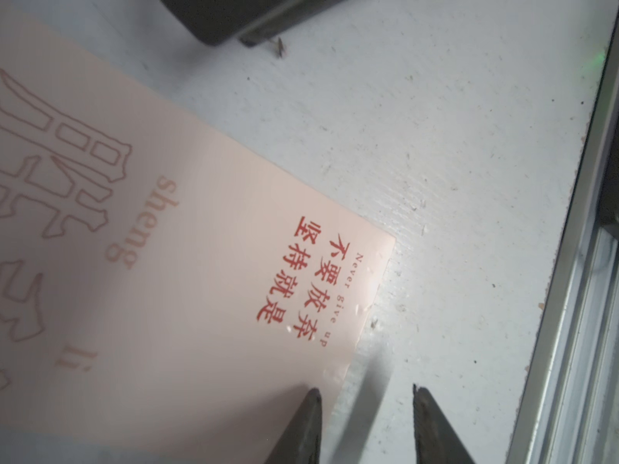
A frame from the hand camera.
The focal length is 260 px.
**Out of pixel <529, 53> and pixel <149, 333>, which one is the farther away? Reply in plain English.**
That would be pixel <529, 53>.

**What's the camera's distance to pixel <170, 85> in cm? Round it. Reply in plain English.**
Roughly 9 centimetres.

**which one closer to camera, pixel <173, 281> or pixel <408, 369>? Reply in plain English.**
The nearer one is pixel <173, 281>.

